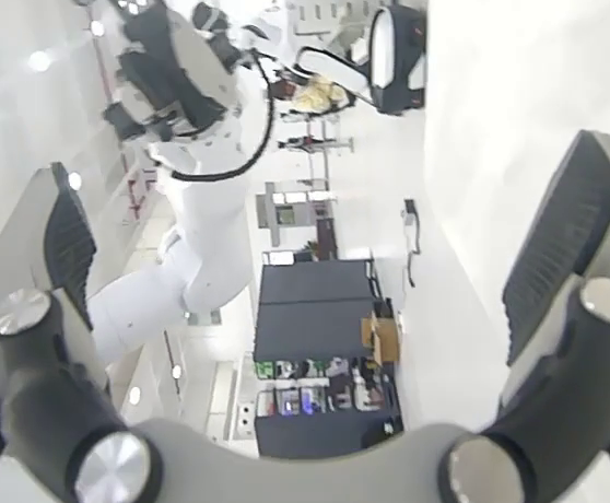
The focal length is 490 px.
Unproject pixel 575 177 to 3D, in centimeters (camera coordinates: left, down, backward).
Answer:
(-4.9, -1.4, -8.7)

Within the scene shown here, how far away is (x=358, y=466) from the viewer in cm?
6.9

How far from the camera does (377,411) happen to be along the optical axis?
4.79 metres

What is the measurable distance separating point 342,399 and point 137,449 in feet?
16.39

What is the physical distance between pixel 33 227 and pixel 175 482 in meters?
0.06

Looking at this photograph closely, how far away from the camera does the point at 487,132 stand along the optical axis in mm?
431

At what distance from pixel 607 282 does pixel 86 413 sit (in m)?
0.08

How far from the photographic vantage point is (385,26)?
2.85m

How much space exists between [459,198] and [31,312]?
50.4 centimetres

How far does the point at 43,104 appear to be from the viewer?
5.48 metres

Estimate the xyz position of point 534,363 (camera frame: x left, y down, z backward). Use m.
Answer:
(-0.033, 0.015, -0.075)

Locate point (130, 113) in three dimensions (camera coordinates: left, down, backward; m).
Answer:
(0.091, -0.073, -0.242)

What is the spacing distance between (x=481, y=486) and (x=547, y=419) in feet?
0.04

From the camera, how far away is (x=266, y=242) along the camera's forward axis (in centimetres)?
674.2

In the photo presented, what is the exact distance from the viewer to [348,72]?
3083 mm

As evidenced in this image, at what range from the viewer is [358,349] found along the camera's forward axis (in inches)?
188.84

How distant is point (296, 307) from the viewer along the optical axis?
5267 millimetres

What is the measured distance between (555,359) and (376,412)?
4922 millimetres
